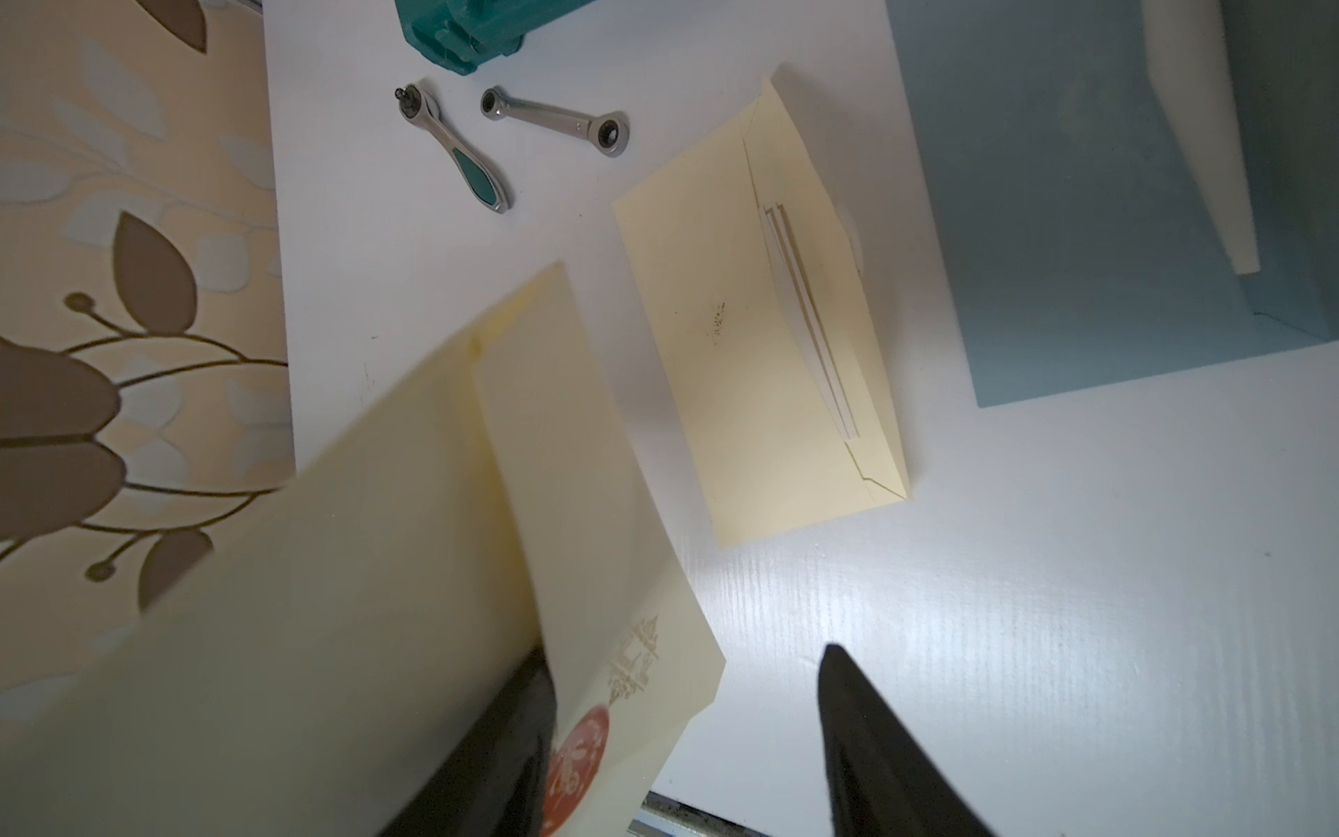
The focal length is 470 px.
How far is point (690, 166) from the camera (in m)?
0.287
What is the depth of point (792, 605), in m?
0.267
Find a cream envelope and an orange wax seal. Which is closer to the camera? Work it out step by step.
Cream envelope: pixel (732, 231), depth ~ 27.5 cm
Orange wax seal: pixel (574, 765), depth ~ 10.7 cm
Comparison: 10.7 < 27.5
Answer: orange wax seal
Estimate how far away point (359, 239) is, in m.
0.455
